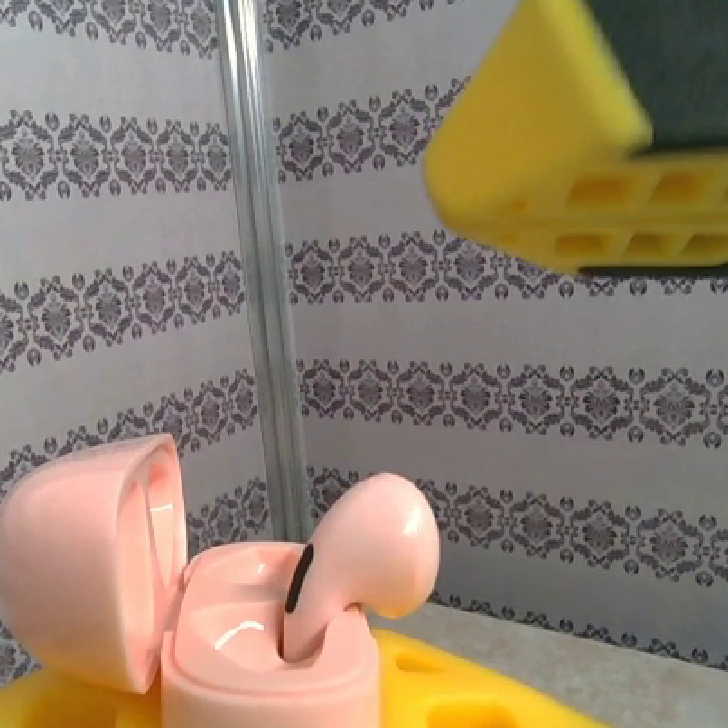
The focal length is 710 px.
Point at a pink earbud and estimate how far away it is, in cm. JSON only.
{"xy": [371, 555], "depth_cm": 7.3}
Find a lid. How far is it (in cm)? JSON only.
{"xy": [89, 533], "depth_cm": 6.1}
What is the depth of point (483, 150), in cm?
12.2
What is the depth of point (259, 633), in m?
0.071
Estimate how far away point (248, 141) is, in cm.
77.3
